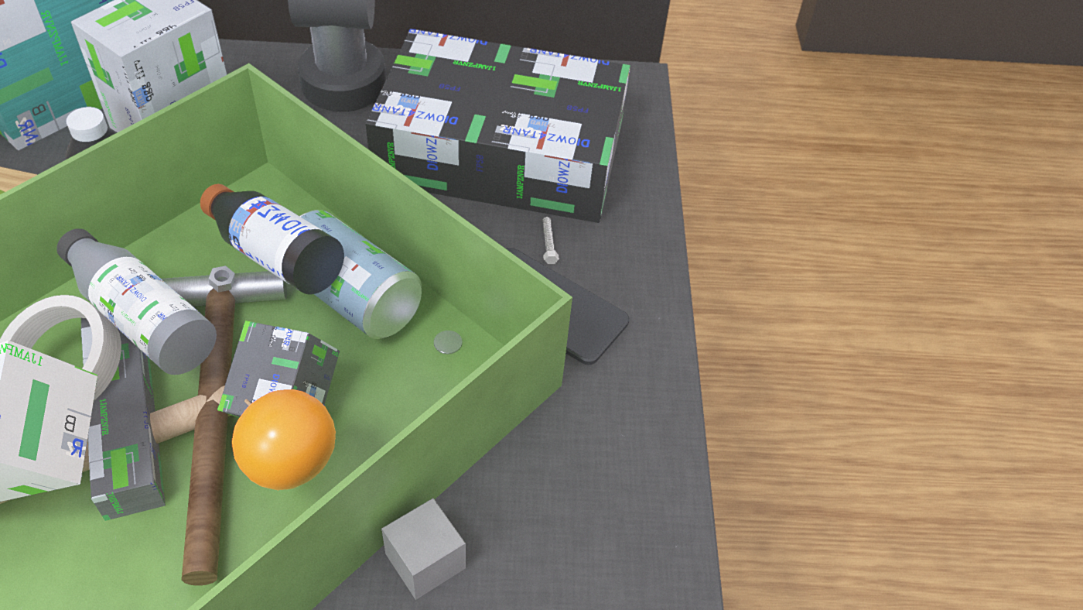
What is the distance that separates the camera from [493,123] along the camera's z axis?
0.950 m

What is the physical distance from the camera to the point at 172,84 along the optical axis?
903mm

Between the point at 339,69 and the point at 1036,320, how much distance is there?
131.2 centimetres

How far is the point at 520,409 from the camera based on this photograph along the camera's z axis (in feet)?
2.670

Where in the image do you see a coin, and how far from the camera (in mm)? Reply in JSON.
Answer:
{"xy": [448, 342], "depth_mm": 874}

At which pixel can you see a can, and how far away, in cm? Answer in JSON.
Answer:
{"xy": [368, 282], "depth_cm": 81.9}

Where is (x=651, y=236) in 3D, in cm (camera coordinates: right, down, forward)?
(10.8, -6.7, 97.5)

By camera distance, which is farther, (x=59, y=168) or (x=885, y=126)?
(x=885, y=126)

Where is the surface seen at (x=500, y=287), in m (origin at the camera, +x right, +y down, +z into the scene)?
(-0.034, -0.014, 0.823)

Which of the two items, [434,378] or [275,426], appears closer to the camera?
[275,426]

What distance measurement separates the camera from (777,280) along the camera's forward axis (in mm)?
1764

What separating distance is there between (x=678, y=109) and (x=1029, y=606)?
112.7cm

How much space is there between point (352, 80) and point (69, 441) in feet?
1.707

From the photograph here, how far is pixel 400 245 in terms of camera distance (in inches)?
35.74

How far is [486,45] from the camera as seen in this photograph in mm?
1026

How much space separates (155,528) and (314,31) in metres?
0.525

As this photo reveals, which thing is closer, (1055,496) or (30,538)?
(30,538)

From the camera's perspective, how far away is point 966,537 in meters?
1.464

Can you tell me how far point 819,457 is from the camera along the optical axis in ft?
5.047
